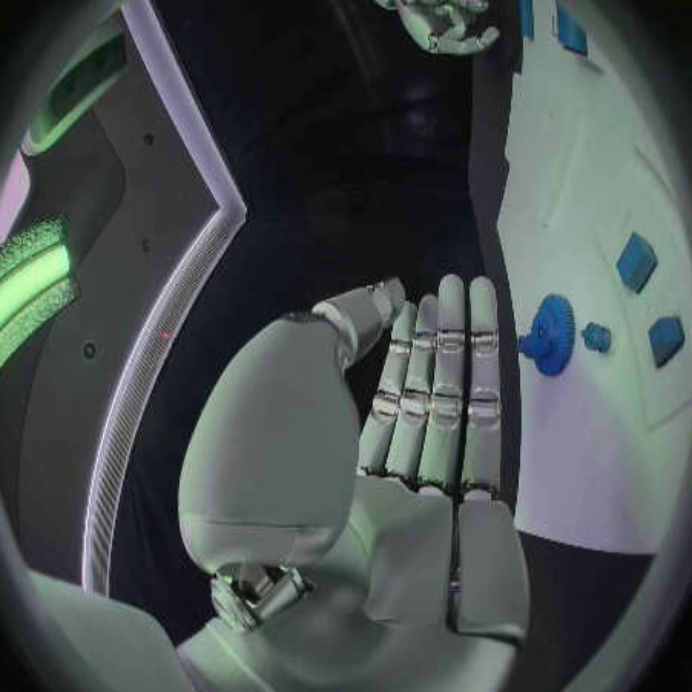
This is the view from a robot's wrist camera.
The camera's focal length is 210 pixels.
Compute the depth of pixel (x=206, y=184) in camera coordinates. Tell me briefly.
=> Approximately 108.2 centimetres.
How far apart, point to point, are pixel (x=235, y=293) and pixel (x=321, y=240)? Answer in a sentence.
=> The distance is about 51.3 centimetres.
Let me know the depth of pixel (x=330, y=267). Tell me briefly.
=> Roughly 81.3 centimetres.
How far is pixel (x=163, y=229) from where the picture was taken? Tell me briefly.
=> Looks like 97.7 centimetres.
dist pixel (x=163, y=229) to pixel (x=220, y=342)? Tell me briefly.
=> 82.6 centimetres
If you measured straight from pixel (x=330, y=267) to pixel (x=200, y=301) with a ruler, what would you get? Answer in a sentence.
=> That's roughly 93.6 centimetres.
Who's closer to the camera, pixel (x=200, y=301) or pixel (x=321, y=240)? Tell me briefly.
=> pixel (x=321, y=240)
